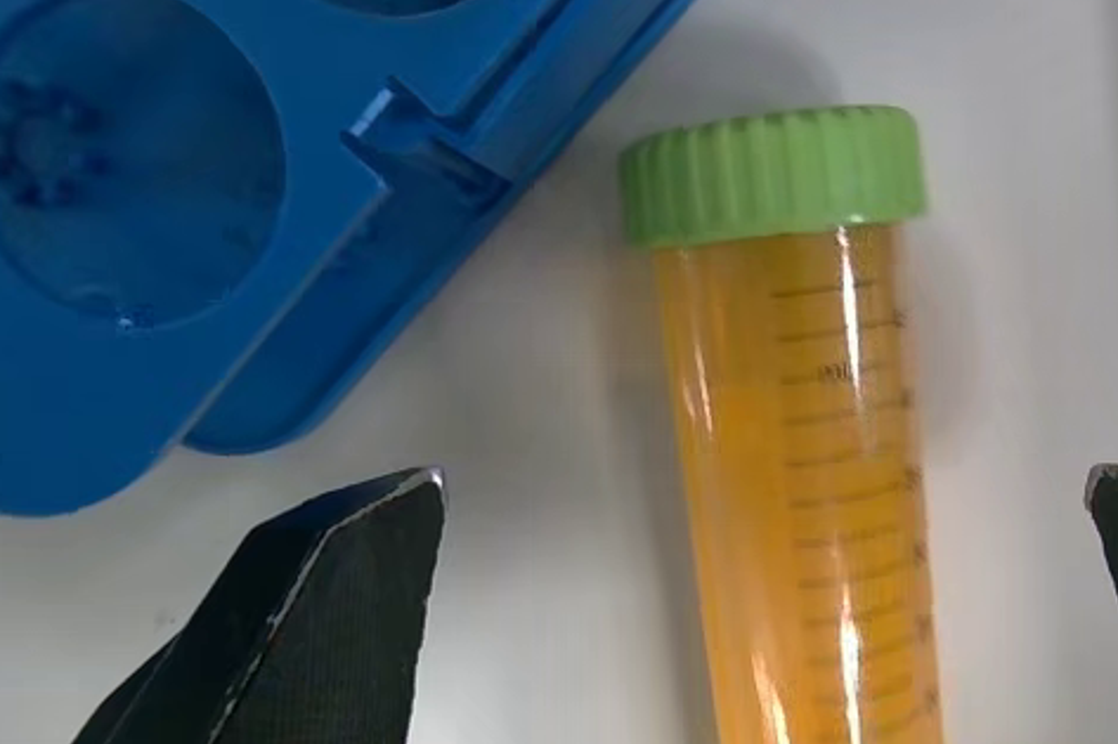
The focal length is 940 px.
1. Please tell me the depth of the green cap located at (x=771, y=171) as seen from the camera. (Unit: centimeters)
Along the camera's viewing axis, the green cap located at (x=771, y=171) is 10.2 cm out.
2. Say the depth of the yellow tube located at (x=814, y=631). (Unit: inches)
The camera is separated from the yellow tube located at (x=814, y=631) by 4.4 in.
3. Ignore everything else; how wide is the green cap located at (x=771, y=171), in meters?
Width-wise, the green cap located at (x=771, y=171) comes in at 0.013 m.
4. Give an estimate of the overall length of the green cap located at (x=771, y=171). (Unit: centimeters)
The physical length of the green cap located at (x=771, y=171) comes to roughly 3.5 cm.
